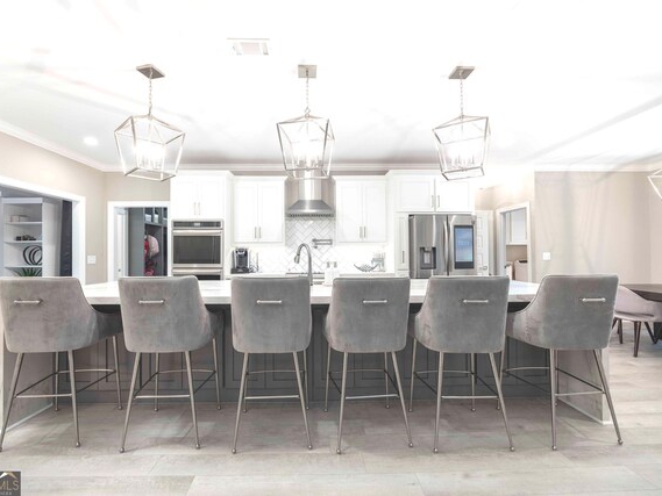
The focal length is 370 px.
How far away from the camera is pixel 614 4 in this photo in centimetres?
203

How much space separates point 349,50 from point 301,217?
3.02 metres

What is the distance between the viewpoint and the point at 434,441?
2.04 m

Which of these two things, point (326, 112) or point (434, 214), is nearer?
point (326, 112)

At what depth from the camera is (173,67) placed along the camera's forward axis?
2601 millimetres

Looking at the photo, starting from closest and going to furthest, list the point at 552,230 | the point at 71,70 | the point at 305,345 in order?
the point at 305,345, the point at 71,70, the point at 552,230

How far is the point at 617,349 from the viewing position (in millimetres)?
4184

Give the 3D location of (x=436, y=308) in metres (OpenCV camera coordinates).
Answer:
(0.56, 0.32, 2.00)

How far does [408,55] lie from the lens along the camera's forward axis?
8.20ft

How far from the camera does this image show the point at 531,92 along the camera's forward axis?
3.10m

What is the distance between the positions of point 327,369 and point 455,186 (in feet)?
11.5

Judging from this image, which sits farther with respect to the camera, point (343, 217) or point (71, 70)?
point (343, 217)

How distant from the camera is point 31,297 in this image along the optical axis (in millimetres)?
1931

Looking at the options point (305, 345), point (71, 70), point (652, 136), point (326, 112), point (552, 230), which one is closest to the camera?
point (305, 345)

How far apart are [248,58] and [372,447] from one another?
2520mm

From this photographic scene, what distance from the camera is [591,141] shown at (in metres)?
4.43

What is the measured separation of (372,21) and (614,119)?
2.99 metres

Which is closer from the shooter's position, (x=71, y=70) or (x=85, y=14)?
(x=85, y=14)

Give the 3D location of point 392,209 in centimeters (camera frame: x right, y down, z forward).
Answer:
(80, -50, 495)

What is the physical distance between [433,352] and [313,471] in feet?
3.93

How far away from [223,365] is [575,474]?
6.74 ft

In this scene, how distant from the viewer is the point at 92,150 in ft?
14.9

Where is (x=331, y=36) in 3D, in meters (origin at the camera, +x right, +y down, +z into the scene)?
(0.00, -1.28, 2.27)
